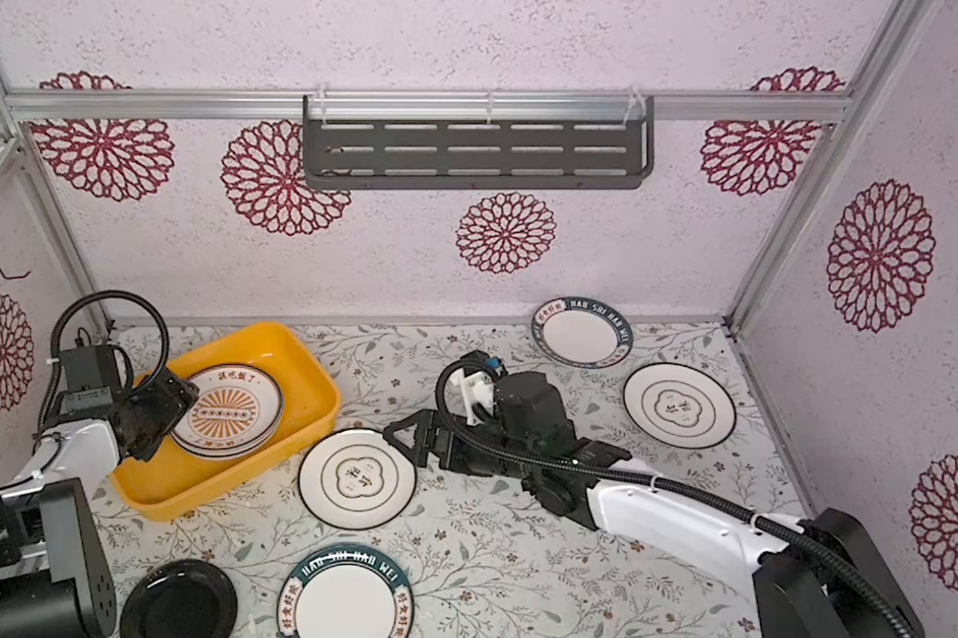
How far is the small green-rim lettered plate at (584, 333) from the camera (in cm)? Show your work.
Edges: (530, 333), (637, 333)
Actual span ≈ 19.4 cm
Span in the image = 637 - 530 = 107 px
Focal length ≈ 670 px
Depth = focal length * actual span / span in the image = 670 * 19.4 / 107 = 121.5 cm
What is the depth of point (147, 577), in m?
0.912
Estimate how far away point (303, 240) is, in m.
1.166
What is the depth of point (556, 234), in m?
1.164
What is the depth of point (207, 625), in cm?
87.3
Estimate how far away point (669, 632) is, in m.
0.883
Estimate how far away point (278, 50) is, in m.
0.915
